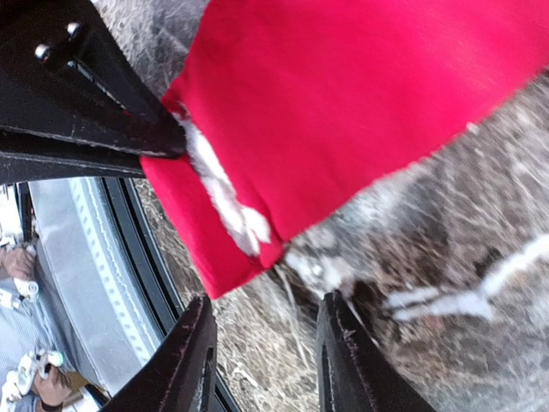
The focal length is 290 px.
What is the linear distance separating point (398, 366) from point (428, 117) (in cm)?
7.5

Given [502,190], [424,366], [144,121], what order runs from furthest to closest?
[144,121] > [424,366] > [502,190]

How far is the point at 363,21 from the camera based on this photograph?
0.06 meters

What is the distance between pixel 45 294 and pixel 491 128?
944mm

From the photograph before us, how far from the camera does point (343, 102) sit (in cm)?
7.1

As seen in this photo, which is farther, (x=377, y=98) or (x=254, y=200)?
(x=254, y=200)

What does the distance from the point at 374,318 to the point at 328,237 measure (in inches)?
1.16

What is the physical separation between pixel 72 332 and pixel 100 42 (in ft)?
2.54

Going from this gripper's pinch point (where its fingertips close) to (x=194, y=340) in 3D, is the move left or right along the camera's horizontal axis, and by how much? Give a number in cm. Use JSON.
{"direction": "left", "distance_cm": 1.7}

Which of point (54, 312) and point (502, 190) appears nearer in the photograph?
point (502, 190)

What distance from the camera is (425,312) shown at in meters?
0.07

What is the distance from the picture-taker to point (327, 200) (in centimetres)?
8.1

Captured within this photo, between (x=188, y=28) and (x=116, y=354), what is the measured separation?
0.33m

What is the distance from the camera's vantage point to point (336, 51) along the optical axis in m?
0.07

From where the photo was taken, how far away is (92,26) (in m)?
0.08

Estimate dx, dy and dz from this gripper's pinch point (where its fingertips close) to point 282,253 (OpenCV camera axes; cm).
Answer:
(0.5, -1.4, 1.8)

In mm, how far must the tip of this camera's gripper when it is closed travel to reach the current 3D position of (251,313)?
39

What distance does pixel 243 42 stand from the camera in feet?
0.27

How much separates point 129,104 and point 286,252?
0.08 m

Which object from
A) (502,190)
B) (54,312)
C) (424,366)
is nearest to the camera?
(502,190)

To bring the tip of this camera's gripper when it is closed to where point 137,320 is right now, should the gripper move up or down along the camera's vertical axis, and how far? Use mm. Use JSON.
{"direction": "down", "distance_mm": 54}

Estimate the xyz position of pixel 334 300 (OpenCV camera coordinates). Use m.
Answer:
(0.018, 0.024, 0.072)

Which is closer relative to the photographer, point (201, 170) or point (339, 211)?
point (339, 211)

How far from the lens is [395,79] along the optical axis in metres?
0.06

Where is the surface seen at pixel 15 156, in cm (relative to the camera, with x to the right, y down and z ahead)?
(-7.8, -1.6, 6.8)

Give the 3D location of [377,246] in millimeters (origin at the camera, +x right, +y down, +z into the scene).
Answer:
(31, 11, 77)

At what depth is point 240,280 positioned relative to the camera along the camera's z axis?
10.3cm
